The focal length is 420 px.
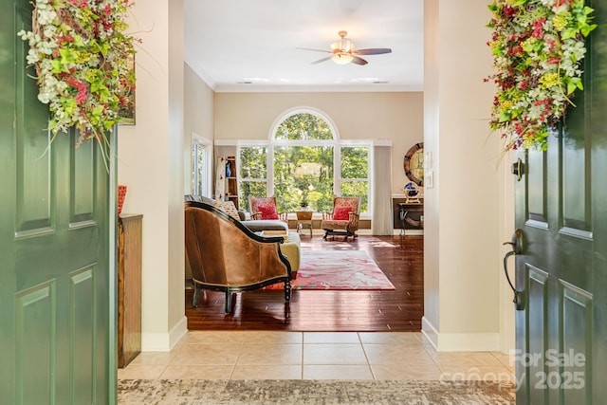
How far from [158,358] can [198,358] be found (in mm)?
278

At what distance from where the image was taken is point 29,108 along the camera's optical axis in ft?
4.18

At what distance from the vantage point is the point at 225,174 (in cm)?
948

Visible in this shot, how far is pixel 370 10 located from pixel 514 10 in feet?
14.1

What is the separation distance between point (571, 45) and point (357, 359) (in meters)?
2.27

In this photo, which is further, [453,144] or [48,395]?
[453,144]

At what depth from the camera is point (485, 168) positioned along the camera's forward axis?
3041mm

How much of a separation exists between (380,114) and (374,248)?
3.67 m

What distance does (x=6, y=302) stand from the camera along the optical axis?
117 cm

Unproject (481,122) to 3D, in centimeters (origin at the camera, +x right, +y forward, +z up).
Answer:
(128, 304, 58)

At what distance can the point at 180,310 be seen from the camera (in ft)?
10.9

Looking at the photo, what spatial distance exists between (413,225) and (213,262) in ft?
23.2

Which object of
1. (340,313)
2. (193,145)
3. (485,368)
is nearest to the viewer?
(485,368)

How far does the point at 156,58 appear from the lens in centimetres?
303

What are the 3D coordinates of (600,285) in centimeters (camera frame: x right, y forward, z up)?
(86, 122, -24)

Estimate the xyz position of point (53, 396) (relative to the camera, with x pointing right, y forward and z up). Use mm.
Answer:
(-839, 1413, -653)

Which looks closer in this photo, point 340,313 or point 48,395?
point 48,395

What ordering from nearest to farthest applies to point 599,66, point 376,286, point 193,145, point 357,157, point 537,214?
point 599,66 < point 537,214 < point 376,286 < point 193,145 < point 357,157

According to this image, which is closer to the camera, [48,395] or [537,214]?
[48,395]

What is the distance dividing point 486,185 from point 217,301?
113 inches

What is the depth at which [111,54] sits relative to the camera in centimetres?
149

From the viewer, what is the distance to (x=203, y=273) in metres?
4.05

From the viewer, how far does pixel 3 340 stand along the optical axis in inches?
45.8
